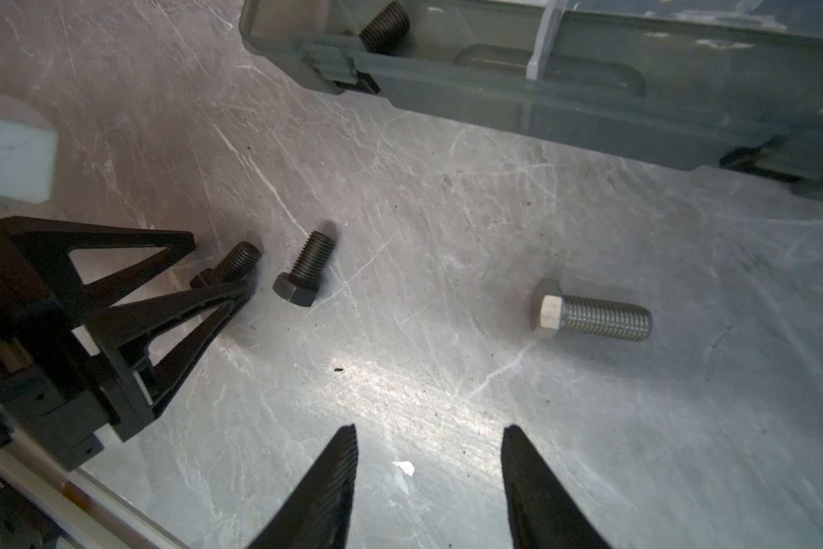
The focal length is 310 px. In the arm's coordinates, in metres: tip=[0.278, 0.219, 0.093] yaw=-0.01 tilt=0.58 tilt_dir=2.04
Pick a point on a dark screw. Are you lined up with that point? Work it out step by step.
Dark screw: at (297, 284)
Going straight down, the gripper lands at: (467, 368)
Offset right in the image ≈ -0.094 m
Offset up in the image ≈ 0.043 m
Image right, in the arm's axes = (cos(yaw), sin(yaw)) = (cos(-0.01), sin(-0.01)) = (1.000, -0.010)
Image up, in the arm's axes = (-sin(yaw), cos(yaw)) = (0.010, 1.000)
Move = offset right × image right + offset up × image up = -0.094 × (1.000, -0.010) + 0.043 × (0.010, 1.000) = (-0.094, 0.044) m
New position = tip + move = (0.278, 0.219) + (-0.094, 0.044) = (0.184, 0.263) m
Distance to move = √((-0.094)² + 0.044²) = 0.104 m
Lined up (within 0.02 m)? 0.104 ≥ 0.02, so no
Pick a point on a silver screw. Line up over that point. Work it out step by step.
Silver screw: at (623, 321)
Going straight down, the gripper lands at: (467, 368)
Offset right in the image ≈ 0.073 m
Offset up in the image ≈ 0.029 m
Image right, in the arm's axes = (cos(yaw), sin(yaw)) = (cos(-0.01), sin(-0.01)) = (1.000, -0.010)
Image up, in the arm's axes = (-sin(yaw), cos(yaw)) = (0.010, 1.000)
Move = offset right × image right + offset up × image up = 0.073 × (1.000, -0.010) + 0.029 × (0.010, 1.000) = (0.073, 0.028) m
New position = tip + move = (0.278, 0.219) + (0.073, 0.028) = (0.351, 0.247) m
Distance to move = √(0.073² + 0.028²) = 0.078 m
Lined up already (within 0.02 m)? 0.078 ≥ 0.02, so no
